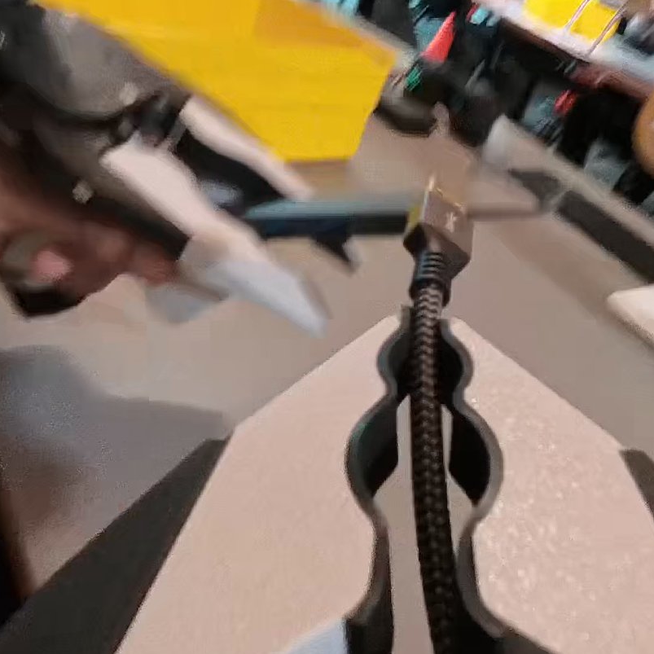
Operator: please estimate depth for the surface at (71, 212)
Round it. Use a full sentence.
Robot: The surface at (71, 212) lies at roughly 10 in from the camera.
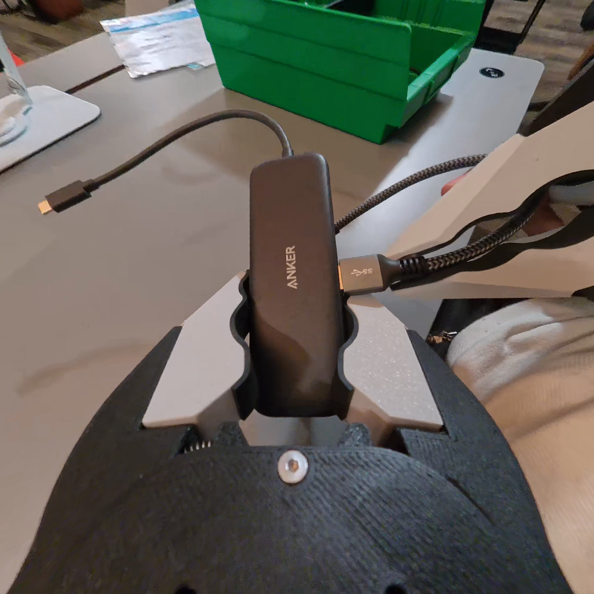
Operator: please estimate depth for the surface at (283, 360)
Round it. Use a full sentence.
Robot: The surface at (283, 360) lies at roughly 4 in from the camera.
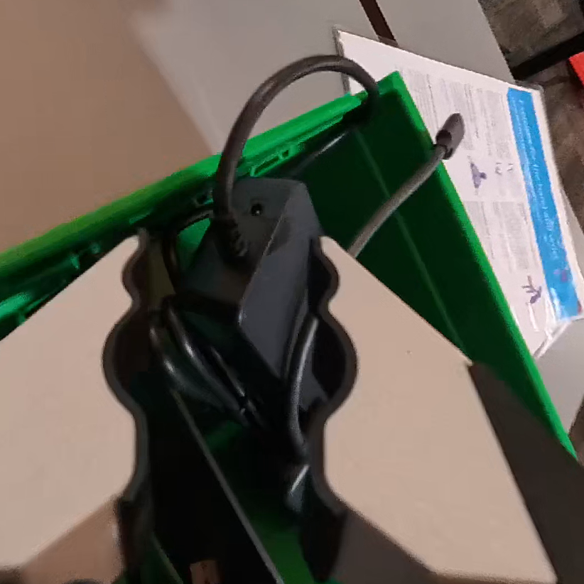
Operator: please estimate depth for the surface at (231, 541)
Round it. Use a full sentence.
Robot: The surface at (231, 541) lies at roughly 7 in from the camera.
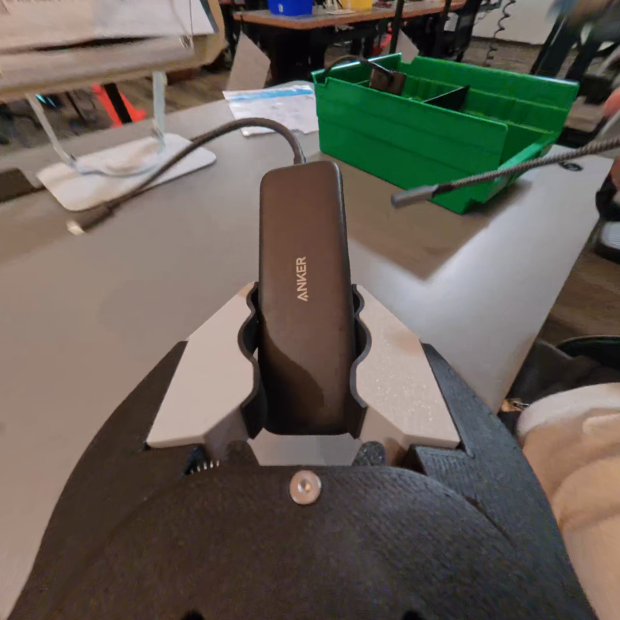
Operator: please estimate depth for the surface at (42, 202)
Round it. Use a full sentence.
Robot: The surface at (42, 202) lies at roughly 14 in from the camera.
